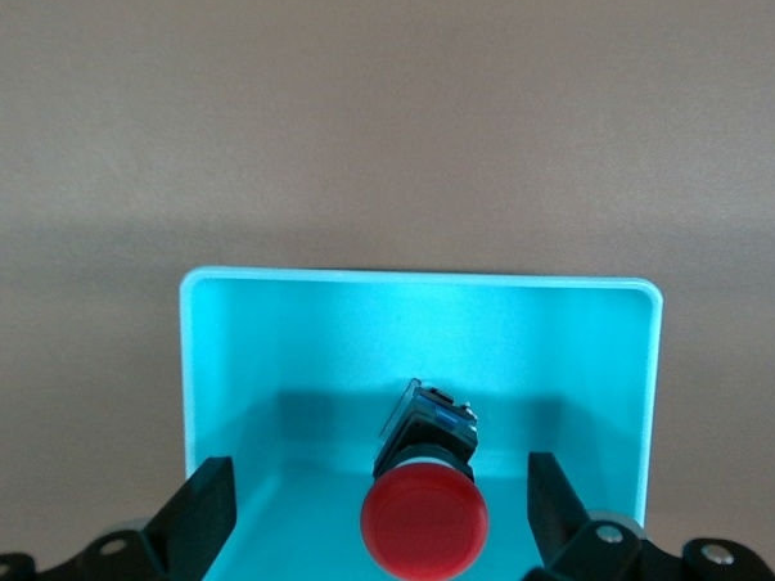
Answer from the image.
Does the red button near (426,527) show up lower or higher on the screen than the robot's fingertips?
The red button near (426,527) is lower in the camera image.
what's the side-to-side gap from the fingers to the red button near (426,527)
It comes to 1.4 centimeters right.
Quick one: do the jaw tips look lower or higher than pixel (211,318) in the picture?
The jaw tips are lower in the picture.
